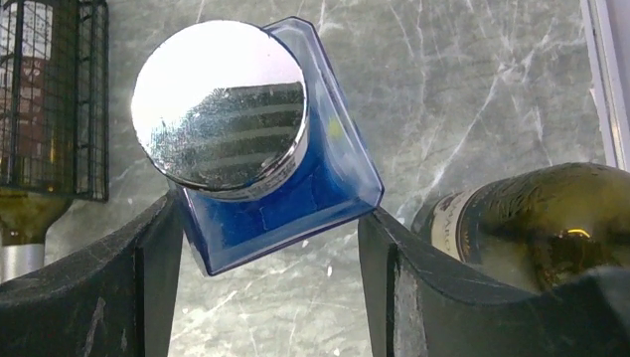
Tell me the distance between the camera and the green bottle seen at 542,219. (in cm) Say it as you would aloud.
twenty centimetres
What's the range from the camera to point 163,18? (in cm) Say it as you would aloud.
forty centimetres
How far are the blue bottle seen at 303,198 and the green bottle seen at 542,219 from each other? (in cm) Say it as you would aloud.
twelve centimetres
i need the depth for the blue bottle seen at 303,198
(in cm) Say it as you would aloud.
fourteen centimetres
